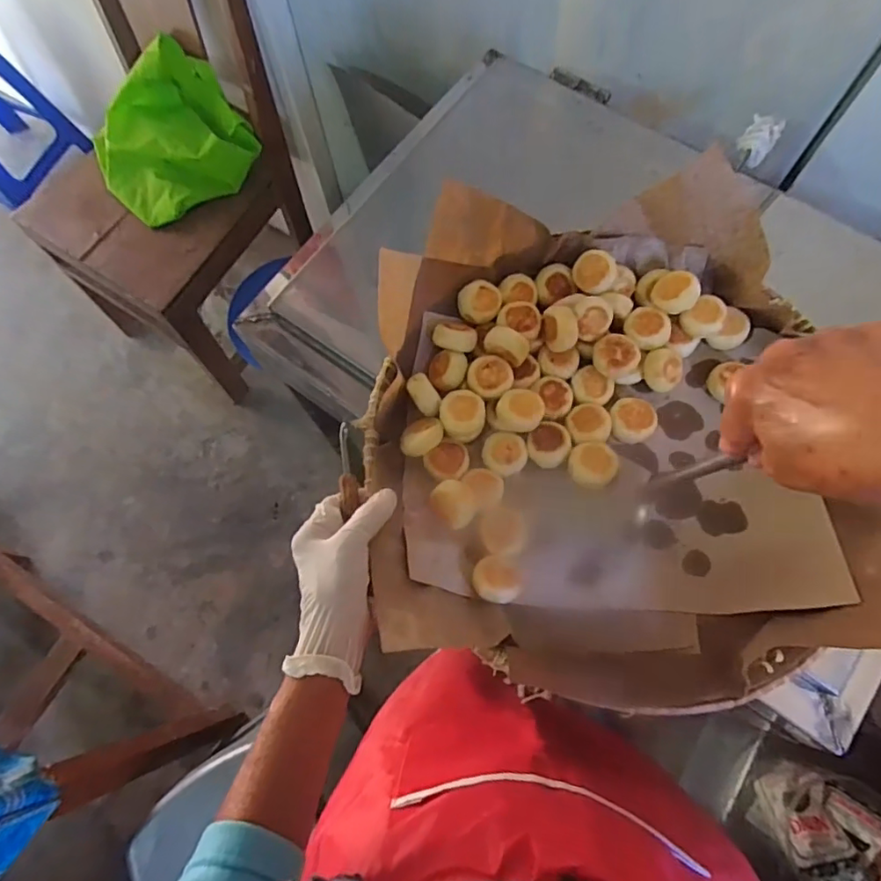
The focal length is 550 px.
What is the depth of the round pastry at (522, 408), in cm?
49.4
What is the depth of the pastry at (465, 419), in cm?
49.9
